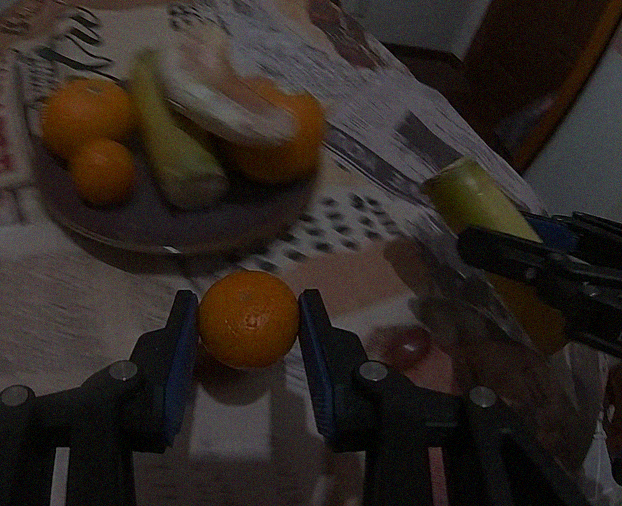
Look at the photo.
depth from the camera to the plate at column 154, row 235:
7 inches
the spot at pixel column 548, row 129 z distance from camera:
43 inches
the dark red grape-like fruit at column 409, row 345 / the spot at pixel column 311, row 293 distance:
3 inches
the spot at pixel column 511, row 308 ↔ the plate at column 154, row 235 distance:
7 inches
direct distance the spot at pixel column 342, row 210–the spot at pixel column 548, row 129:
50 inches
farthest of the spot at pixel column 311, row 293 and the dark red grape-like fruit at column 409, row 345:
the dark red grape-like fruit at column 409, row 345
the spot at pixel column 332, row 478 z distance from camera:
6 inches
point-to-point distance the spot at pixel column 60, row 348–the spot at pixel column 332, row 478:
5 inches
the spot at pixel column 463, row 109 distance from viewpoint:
69 inches
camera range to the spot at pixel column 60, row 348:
5 inches
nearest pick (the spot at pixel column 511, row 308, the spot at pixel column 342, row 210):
the spot at pixel column 511, row 308
